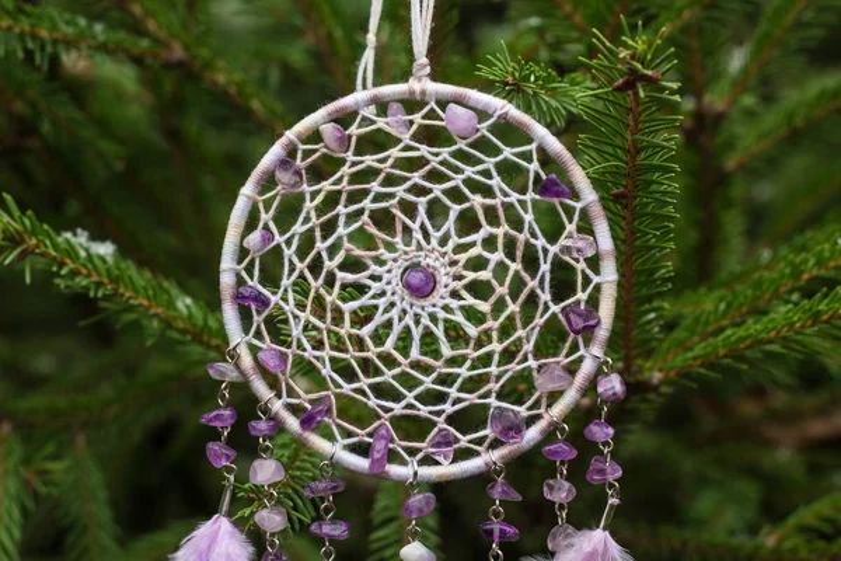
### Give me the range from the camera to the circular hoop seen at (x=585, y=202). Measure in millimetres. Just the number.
364

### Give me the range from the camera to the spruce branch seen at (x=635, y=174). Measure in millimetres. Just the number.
350

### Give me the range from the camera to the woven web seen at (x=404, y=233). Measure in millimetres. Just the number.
402

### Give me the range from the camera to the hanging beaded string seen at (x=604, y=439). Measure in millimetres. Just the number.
359

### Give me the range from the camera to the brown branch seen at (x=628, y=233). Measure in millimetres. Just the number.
363

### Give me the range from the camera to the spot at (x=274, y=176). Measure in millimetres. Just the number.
381

